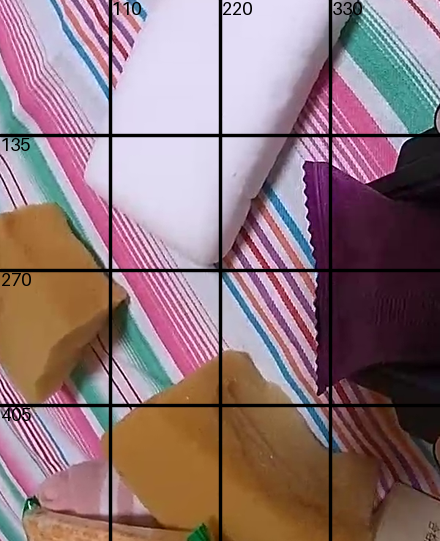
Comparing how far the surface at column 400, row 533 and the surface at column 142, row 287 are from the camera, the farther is the surface at column 142, row 287.
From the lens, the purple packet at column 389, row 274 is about 99 mm away.
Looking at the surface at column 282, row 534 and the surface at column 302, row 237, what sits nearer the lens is the surface at column 282, row 534.
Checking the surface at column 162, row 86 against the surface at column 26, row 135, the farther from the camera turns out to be the surface at column 26, row 135.
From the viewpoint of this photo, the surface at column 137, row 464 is 120 mm away.
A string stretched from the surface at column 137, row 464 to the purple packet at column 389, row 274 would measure 87 mm.
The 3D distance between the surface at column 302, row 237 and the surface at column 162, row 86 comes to 63 mm.
